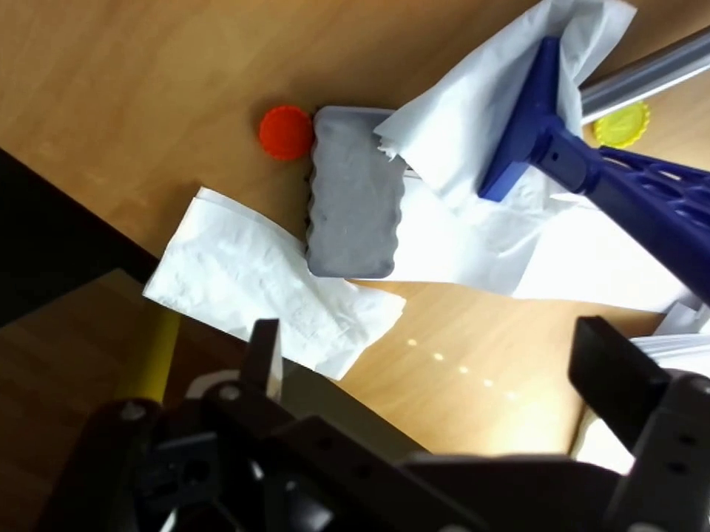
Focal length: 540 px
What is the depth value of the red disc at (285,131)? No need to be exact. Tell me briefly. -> Close to 32 centimeters.
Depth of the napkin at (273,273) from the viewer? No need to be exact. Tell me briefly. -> 37 centimeters or so.
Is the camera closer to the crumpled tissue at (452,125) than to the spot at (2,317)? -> Yep.
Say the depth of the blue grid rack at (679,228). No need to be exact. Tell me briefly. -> The blue grid rack at (679,228) sits about 22 centimeters away.
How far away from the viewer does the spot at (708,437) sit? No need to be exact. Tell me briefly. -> I'd say 9 centimeters.
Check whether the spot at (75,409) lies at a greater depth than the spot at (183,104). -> Yep.
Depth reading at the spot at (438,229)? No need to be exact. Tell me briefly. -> About 37 centimeters.
